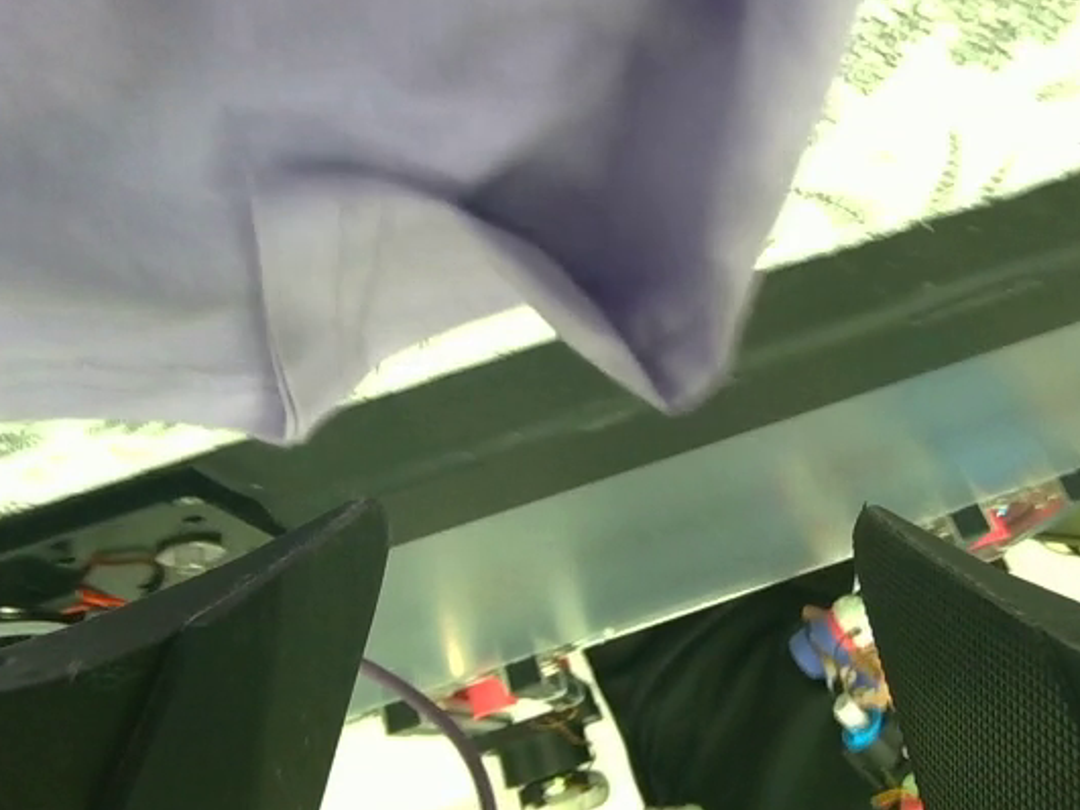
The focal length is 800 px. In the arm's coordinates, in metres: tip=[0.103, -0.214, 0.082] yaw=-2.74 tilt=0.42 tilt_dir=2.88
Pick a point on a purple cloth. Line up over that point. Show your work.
Purple cloth: at (291, 151)
Spot straight below the gripper: (524, 269)
Gap right in the image ~ -0.035 m
Gap up in the image ~ 0.039 m
Image right, in the arm's axes = (cos(yaw), sin(yaw)) = (cos(-2.74), sin(-2.74)) = (-0.920, -0.391)
Image up, in the arm's axes = (-sin(yaw), cos(yaw)) = (0.391, -0.920)
Move = gap right * image right + gap up * image up = -0.035 * (-0.920, -0.391) + 0.039 * (0.391, -0.920) = (0.047, -0.022) m
New position = tip + move = (0.103, -0.214) + (0.047, -0.022) = (0.150, -0.236) m
Distance to move = sqrt(0.047**2 + (-0.022)**2) = 0.052 m
Lined up before moving (within 0.02 m)? 0.052 >= 0.02, so no
